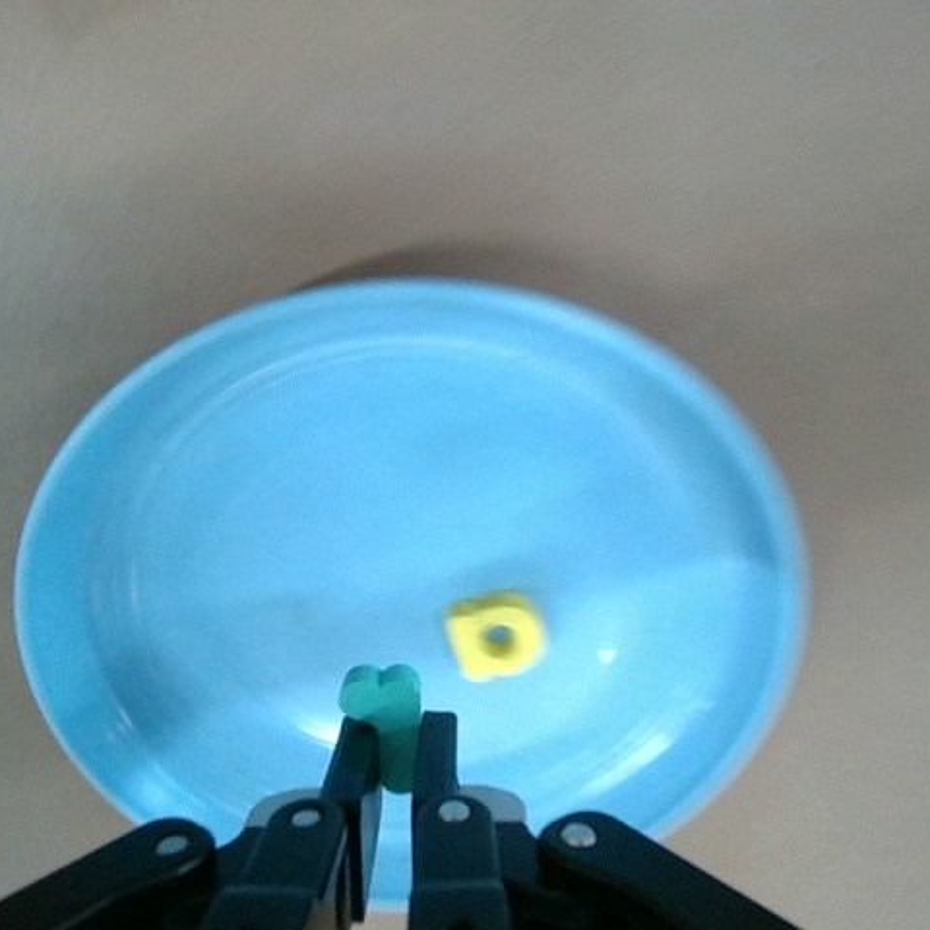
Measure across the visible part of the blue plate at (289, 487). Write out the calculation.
Physical size ≈ 19.4 cm
Edge pixels: (15, 564), (802, 557)
Apparent size = √((802 − 15)² + (564 − 557)²) = 787 px
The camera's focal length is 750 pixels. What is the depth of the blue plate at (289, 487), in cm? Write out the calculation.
Distance = focal length × physical size ÷ apparent size = 750 × 19.4 ÷ 787 = 18.5 cm
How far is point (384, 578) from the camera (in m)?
0.208
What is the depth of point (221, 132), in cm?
16.0
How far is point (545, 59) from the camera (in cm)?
15.7
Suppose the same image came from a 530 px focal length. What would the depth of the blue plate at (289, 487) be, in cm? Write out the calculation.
Distance = focal length × physical size ÷ apparent size = 530 × 19.4 ÷ 787 = 13.1 cm
